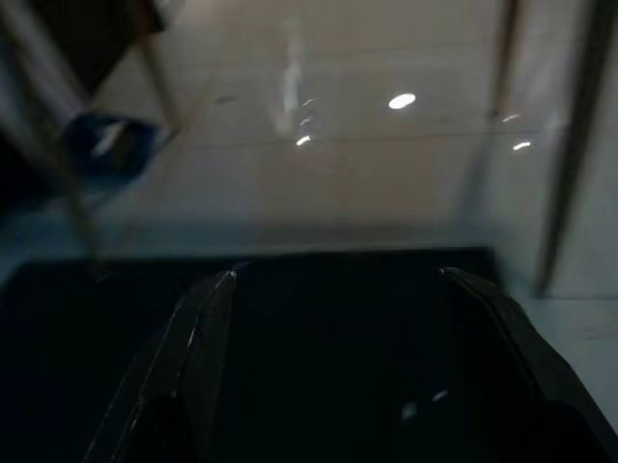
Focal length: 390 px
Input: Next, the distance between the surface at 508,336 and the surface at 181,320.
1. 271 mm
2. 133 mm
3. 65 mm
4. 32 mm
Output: 3. 65 mm
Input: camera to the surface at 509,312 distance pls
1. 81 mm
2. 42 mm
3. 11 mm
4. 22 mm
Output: 1. 81 mm
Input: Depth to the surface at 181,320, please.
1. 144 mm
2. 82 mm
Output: 2. 82 mm
